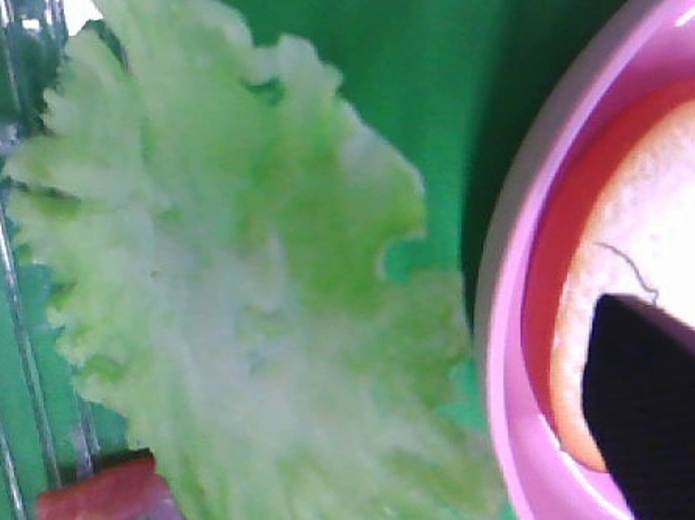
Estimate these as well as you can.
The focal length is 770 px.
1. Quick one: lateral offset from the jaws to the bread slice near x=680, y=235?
8.8 cm right, more or less.
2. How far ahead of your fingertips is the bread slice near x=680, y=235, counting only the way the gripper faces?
Estimated 4.8 cm.
